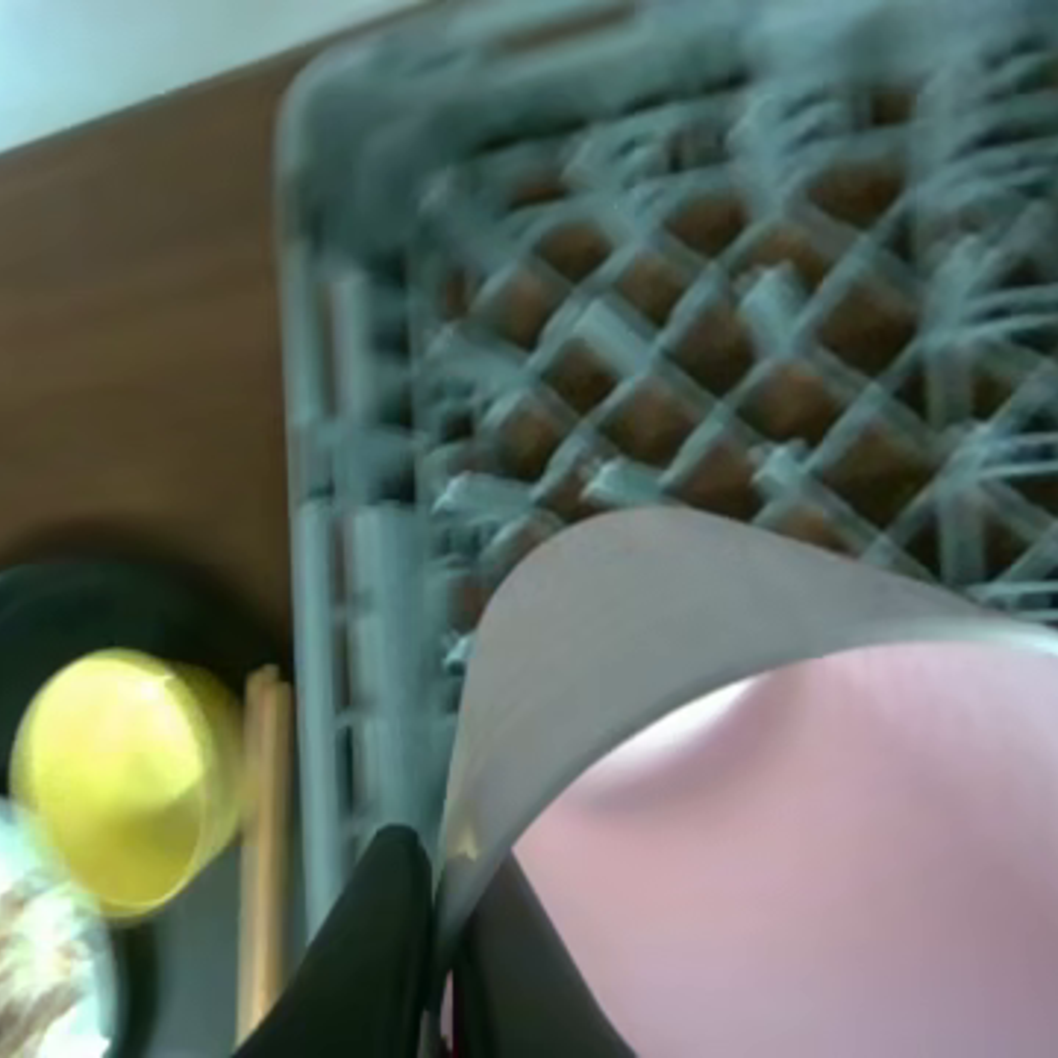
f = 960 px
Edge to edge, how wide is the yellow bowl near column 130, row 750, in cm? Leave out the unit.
12.5
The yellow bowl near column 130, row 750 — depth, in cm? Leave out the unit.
49.5
